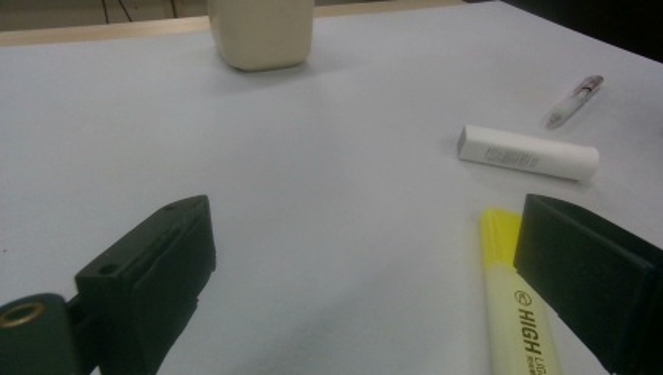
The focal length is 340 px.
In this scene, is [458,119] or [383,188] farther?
[458,119]

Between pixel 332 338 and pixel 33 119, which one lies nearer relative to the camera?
pixel 332 338

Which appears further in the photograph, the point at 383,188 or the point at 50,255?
the point at 383,188

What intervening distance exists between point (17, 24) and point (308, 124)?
1.377 m

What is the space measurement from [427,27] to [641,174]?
292 mm

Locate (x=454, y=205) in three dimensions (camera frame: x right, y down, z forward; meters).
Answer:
(0.077, 0.011, 0.213)

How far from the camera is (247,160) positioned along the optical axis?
22.3 cm

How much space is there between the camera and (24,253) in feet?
0.526

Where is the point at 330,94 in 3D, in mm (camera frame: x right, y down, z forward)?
(-1, -80, 292)

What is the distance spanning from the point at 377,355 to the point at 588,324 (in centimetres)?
9.1

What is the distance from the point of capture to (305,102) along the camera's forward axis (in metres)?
0.278

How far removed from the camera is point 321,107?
27.6 cm

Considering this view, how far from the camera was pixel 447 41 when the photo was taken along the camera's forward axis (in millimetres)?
411

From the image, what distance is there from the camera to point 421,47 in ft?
1.276

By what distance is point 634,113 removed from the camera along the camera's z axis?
328 mm

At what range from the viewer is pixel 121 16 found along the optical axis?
4.011 ft

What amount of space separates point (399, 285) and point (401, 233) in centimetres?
3.3

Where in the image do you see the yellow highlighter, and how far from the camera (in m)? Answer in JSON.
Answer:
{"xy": [513, 300], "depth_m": 0.153}
